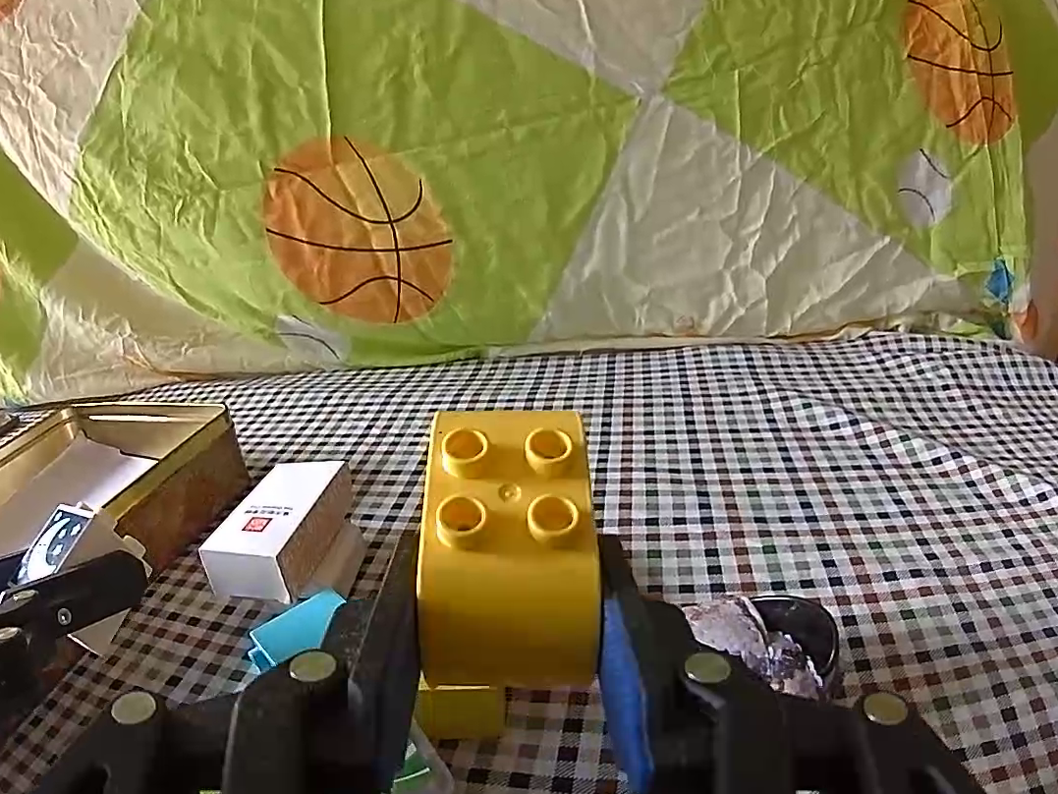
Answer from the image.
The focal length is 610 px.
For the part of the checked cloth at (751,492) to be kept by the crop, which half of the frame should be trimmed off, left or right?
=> left
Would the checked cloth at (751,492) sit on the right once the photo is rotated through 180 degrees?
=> no
